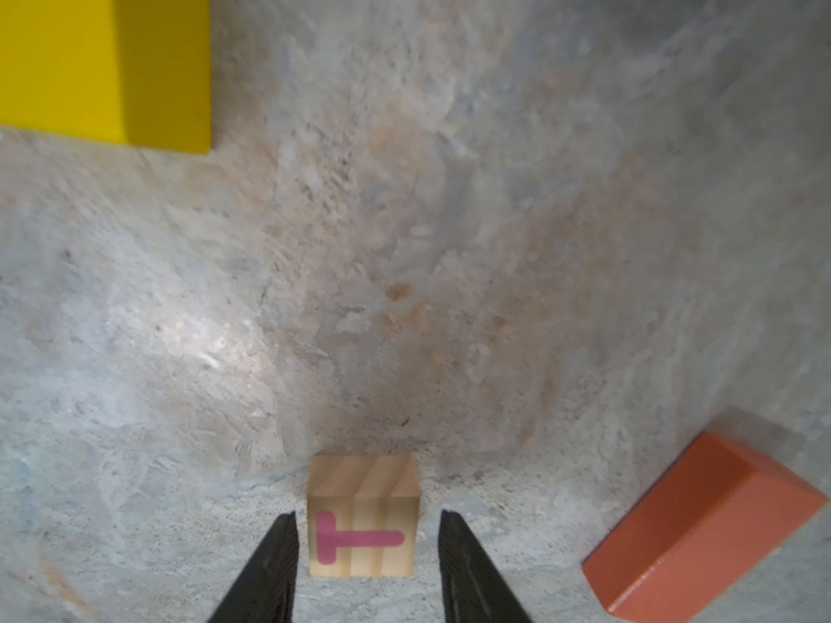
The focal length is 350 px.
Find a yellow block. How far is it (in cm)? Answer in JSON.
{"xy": [82, 65], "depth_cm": 4.1}
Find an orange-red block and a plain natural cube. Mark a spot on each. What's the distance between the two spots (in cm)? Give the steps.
Orange-red block: pixel (729, 503), depth ≈ 9.4 cm
Plain natural cube: pixel (362, 488), depth ≈ 9.3 cm
Difference across the image ≈ 9.8 cm
Depth difference = 9.4 - 9.3 = 0.1 cm
Total distance = √(difference across the image² + depth difference²) = √(9.8² + 0.1²) = 9.8 cm
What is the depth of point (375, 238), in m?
0.08
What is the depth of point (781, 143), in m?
0.07
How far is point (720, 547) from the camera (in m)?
0.10
